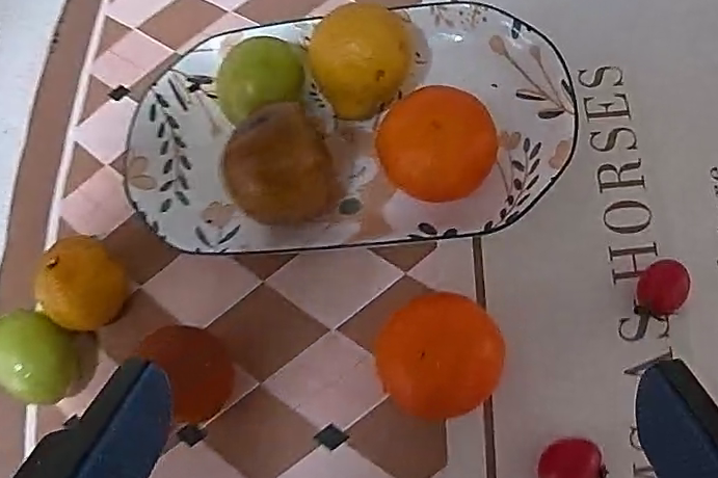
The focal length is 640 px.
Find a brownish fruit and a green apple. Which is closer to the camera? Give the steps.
Brownish fruit: pixel (282, 163), depth ~ 32.0 cm
Green apple: pixel (261, 78), depth ~ 35.7 cm
Depths: 32.0 < 35.7
Closer: brownish fruit
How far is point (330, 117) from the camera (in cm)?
39.3
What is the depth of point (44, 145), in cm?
43.1
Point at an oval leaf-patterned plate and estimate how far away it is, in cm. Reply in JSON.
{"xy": [510, 68], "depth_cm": 38.3}
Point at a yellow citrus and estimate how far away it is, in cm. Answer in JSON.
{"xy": [362, 59], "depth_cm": 34.6}
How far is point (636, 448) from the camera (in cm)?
29.7
